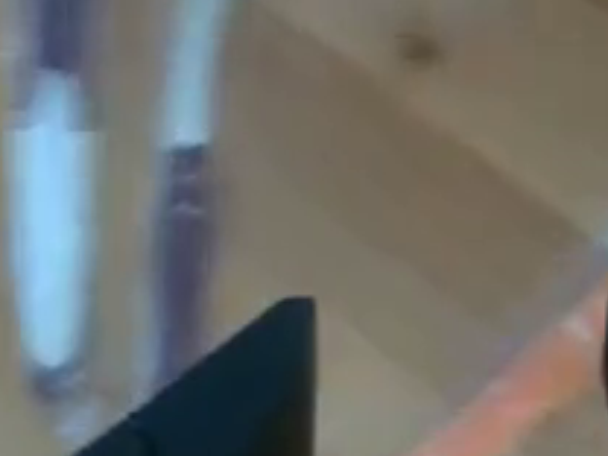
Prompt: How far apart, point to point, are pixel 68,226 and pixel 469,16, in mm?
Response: 94

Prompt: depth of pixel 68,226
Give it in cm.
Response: 20.3

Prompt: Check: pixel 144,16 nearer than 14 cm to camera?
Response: No.

